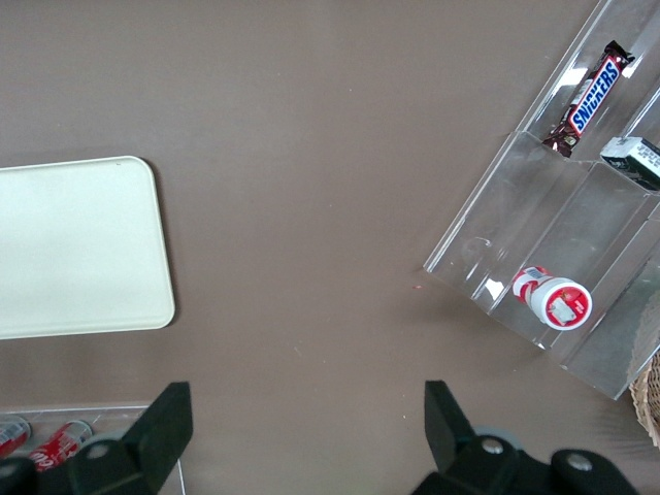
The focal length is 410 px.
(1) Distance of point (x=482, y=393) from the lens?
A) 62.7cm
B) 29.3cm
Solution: A)
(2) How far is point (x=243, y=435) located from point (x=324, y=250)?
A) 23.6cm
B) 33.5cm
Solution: B)
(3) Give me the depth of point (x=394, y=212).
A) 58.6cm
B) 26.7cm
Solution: A)
